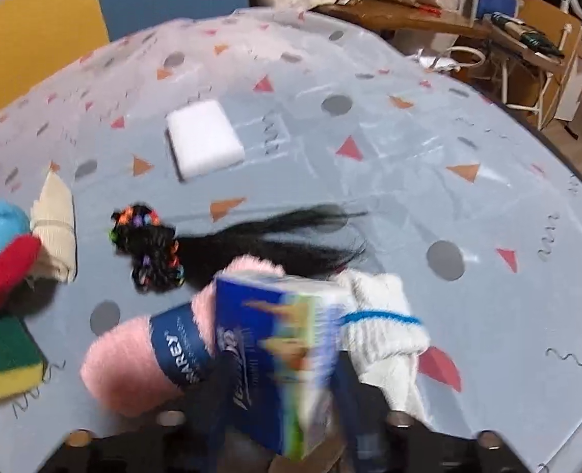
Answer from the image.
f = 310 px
Q: At what distance from the camera does point 237,26 appear?
[A] 35.9 inches [B] 12.7 inches [C] 25.4 inches [D] 17.9 inches
A: D
Q: Estimate the real-world distance between point 237,26 and point 133,35.
[A] 36.3 inches [B] 11.6 inches [C] 20.5 inches
A: B
Q: I want to know how far point 57,391 is from the camera.
[A] 6.0 inches [B] 25.7 inches [C] 12.4 inches [D] 53.1 inches
A: A
